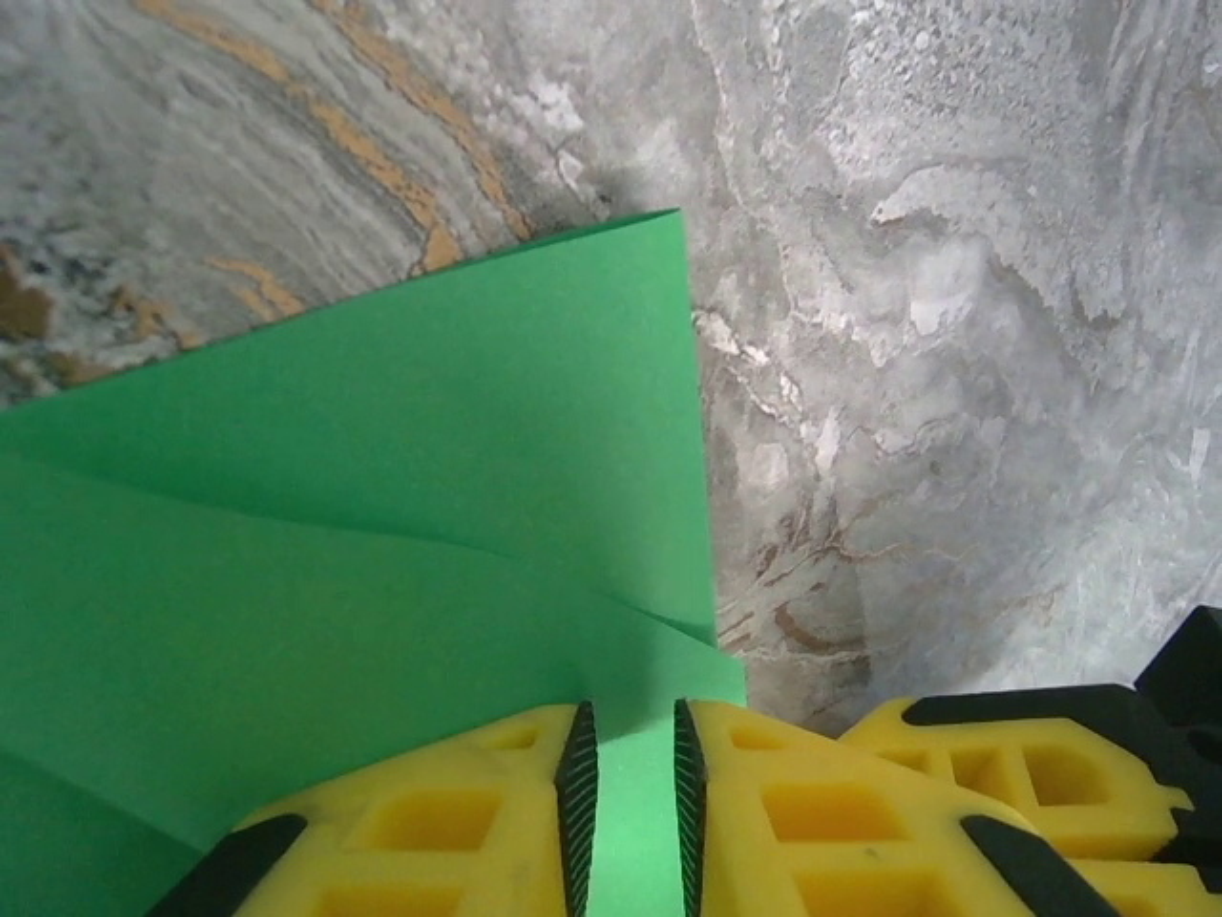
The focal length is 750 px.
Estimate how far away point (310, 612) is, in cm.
6.4
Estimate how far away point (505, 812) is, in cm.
6.4
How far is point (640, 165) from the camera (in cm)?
7.7
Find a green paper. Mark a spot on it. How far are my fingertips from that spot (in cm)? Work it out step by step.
Where the fingertips would meet: at (630, 741), depth ≈ 9.3 cm
Green paper: at (503, 402), depth ≈ 7.1 cm
Forward = object depth - fingertip depth = 7.1 - 9.3 = -2.2 cm
Right of the fingertips ≈ -1.2 cm
Down from the fingertips ≈ -4.0 cm
Distance = √(forward² + right² + down²) = √((-2.2)² + (-1.2)² + (-4.0)²) = 4.7 cm
